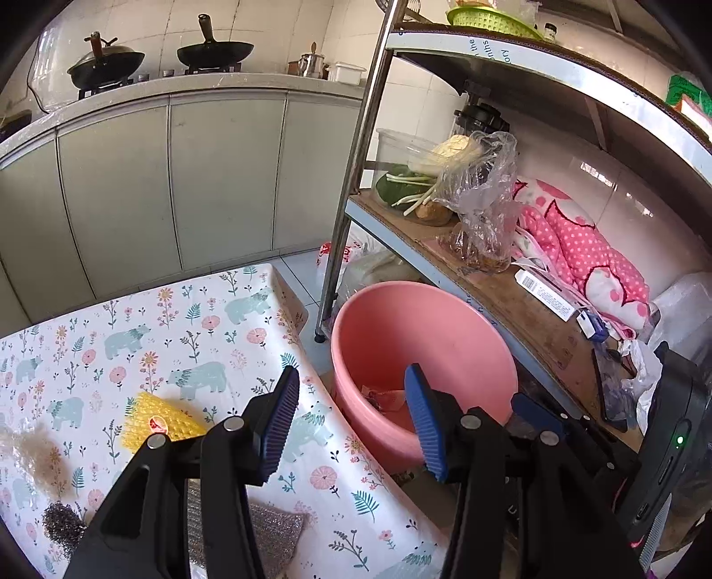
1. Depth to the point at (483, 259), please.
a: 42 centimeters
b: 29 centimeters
a
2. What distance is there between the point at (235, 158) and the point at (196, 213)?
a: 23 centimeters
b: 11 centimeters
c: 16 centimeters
a
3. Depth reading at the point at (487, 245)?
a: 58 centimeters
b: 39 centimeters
b
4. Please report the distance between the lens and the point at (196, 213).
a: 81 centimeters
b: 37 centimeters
a
